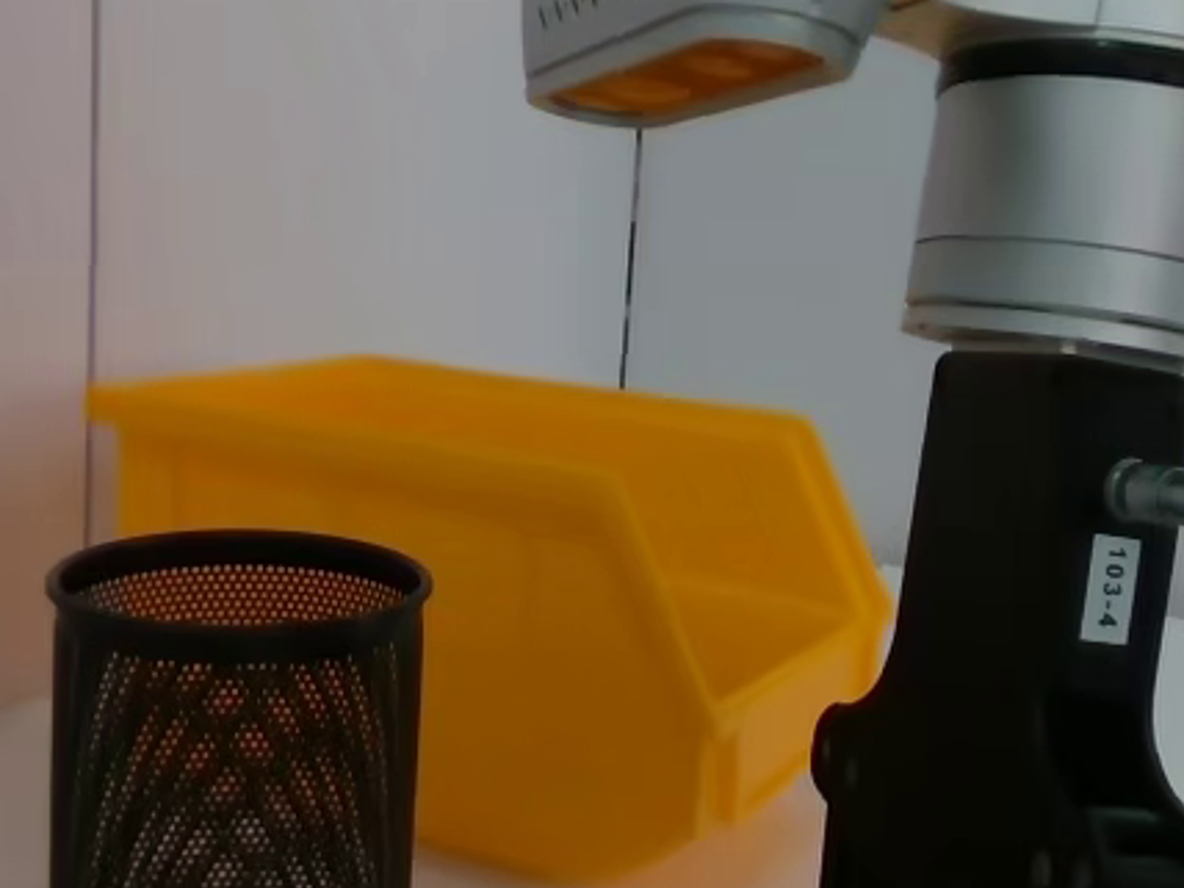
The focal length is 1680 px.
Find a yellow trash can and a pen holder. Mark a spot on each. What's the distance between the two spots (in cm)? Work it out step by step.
Yellow trash can: pixel (532, 593), depth ≈ 44.8 cm
Pen holder: pixel (228, 800), depth ≈ 34.3 cm
Gap in the image plane ≈ 6.5 cm
Depth gap = 44.8 - 34.3 = 10.5 cm
Total distance = √(gap in the image plane² + depth gap²) = √(6.5² + 10.5²) = 12.3 cm
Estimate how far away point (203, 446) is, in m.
0.495
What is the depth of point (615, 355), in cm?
93.8
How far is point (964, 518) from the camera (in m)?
0.277
